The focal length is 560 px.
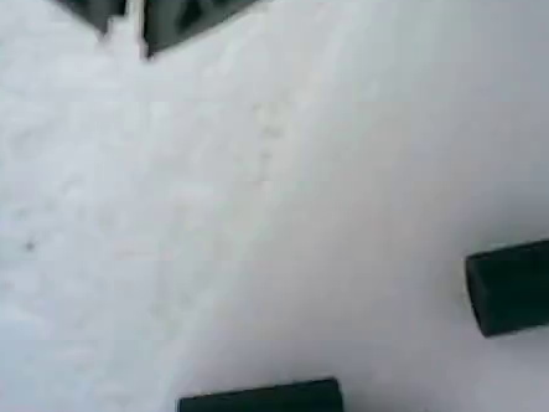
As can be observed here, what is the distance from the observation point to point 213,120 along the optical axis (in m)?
0.29

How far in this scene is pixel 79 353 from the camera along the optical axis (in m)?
0.26

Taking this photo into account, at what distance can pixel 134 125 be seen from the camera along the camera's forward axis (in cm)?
28.8

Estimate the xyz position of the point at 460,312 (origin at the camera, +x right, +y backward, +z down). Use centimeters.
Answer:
(9.0, -27.2, 5.2)

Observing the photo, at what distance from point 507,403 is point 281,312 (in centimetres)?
11.5

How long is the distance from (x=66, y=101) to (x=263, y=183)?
10.9 cm

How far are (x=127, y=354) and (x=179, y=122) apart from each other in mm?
117

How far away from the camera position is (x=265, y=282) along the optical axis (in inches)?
10.76

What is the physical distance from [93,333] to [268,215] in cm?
10.0

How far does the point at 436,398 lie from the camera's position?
0.26m

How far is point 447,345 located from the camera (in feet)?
0.88

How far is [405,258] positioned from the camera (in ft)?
0.91

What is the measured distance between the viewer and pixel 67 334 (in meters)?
0.27

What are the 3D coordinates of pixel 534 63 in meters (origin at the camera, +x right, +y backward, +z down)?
(0.137, -0.297, -0.075)

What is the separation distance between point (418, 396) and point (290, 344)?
6.5cm

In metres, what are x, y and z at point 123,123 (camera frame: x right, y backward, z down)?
(-0.077, -0.288, -0.042)

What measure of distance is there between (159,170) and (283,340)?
0.341ft

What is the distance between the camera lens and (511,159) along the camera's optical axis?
0.29m
